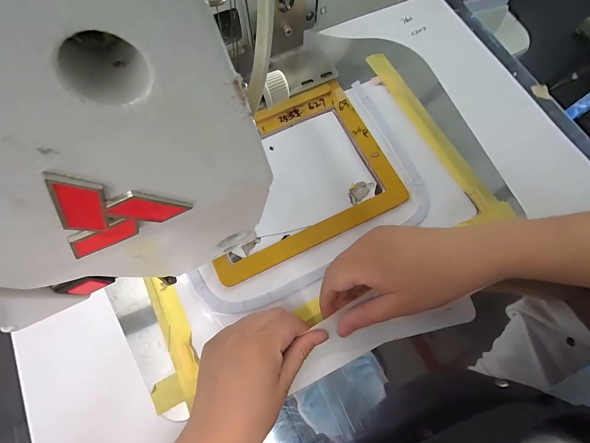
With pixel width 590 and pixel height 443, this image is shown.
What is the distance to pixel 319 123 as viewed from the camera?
0.33 meters

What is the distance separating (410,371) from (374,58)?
0.52m

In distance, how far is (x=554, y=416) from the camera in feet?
0.71

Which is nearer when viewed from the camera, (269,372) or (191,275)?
(269,372)

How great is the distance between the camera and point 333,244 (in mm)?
280

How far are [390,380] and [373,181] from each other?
1.377 ft

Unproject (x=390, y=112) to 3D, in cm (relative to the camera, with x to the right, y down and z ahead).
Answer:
(11.4, -13.0, 33.2)

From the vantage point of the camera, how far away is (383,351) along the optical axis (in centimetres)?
53.8

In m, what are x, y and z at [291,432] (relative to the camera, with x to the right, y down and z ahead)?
(-0.003, 0.184, 0.241)

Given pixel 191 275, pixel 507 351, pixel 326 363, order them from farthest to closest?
pixel 507 351, pixel 191 275, pixel 326 363

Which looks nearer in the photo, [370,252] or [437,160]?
[370,252]

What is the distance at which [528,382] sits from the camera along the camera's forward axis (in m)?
0.31

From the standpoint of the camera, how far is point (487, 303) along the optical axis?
0.43 metres

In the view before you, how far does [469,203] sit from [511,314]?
0.17 meters

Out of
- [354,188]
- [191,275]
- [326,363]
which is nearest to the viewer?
[326,363]

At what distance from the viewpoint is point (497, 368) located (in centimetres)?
34.9

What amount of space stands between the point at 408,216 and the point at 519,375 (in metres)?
0.23

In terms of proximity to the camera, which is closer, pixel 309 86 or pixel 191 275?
pixel 191 275

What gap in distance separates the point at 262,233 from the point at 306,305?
0.09 meters

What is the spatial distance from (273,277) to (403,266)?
12.4 centimetres

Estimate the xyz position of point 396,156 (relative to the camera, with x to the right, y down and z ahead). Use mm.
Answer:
(116, -74, 316)

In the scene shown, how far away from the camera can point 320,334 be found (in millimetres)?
234

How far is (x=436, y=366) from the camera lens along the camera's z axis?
0.49 metres
